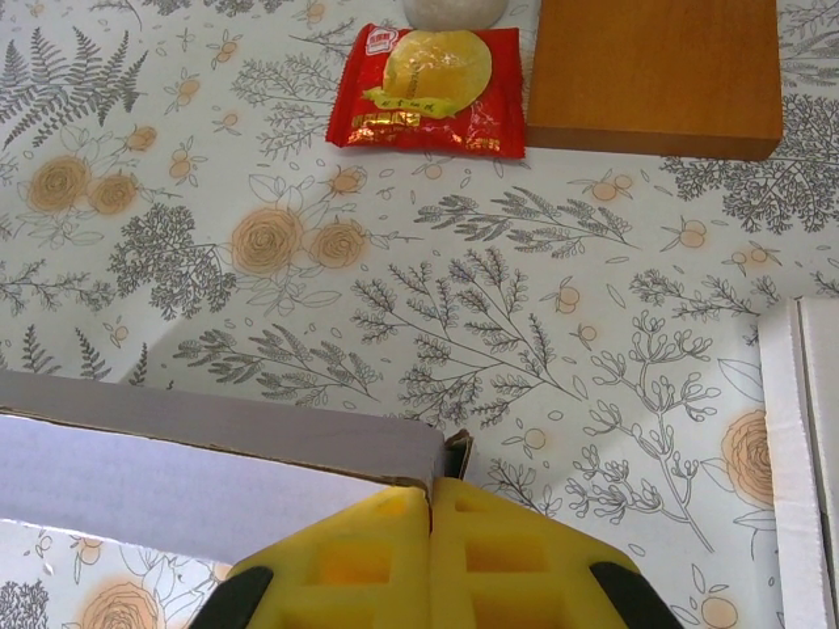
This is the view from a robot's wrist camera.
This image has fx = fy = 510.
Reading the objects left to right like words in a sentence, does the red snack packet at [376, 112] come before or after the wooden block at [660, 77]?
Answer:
before
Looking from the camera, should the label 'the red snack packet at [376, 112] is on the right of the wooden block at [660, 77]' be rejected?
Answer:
yes
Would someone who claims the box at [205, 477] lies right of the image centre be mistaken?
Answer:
yes
